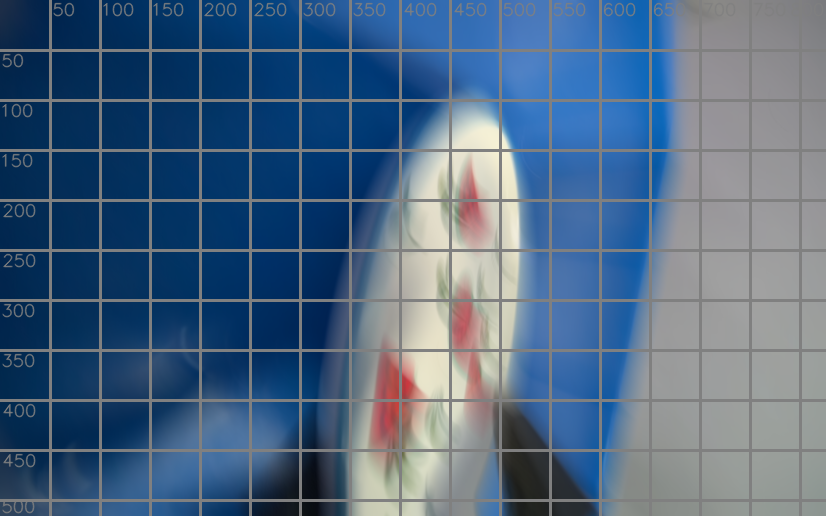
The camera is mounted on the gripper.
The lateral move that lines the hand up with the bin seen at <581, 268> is 121 mm right.
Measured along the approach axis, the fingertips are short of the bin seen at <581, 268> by 122 mm.
